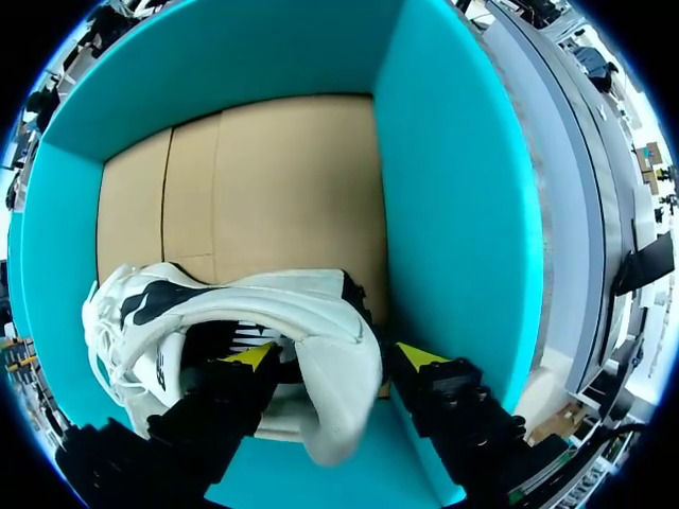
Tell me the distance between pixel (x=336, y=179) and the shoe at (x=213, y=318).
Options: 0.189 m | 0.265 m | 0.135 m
0.135 m
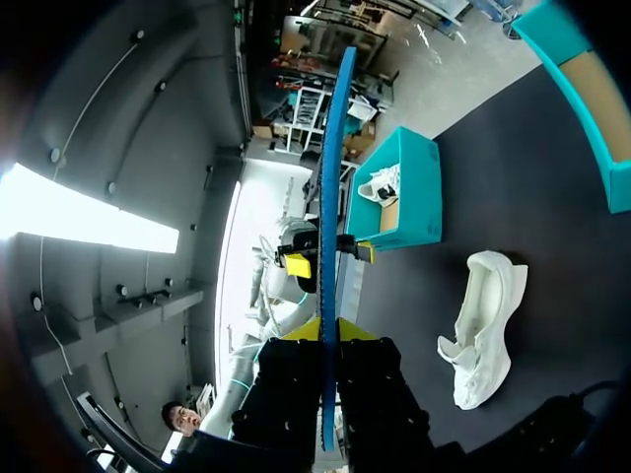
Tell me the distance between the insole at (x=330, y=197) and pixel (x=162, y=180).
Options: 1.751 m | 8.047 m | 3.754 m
3.754 m
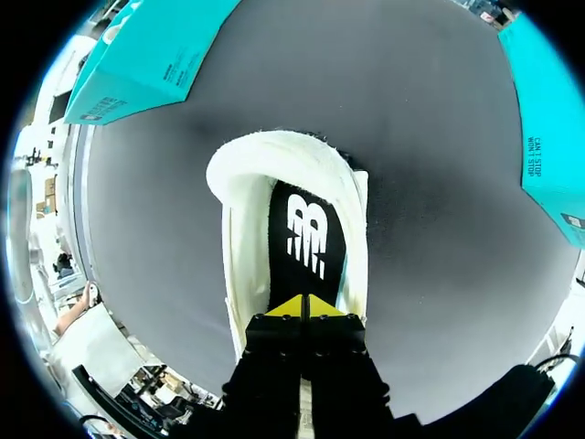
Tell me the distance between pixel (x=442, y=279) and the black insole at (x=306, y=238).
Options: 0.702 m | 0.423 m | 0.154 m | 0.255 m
0.154 m
